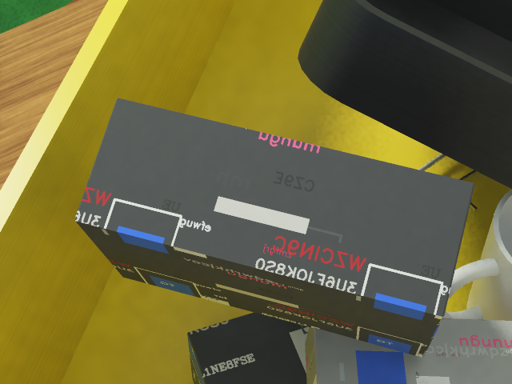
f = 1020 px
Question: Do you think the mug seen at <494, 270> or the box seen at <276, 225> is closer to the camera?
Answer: The box is nearer.

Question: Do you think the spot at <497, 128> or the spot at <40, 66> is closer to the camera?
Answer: The spot at <497, 128> is nearer.

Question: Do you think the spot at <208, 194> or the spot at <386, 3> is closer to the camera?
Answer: The spot at <208, 194> is nearer.

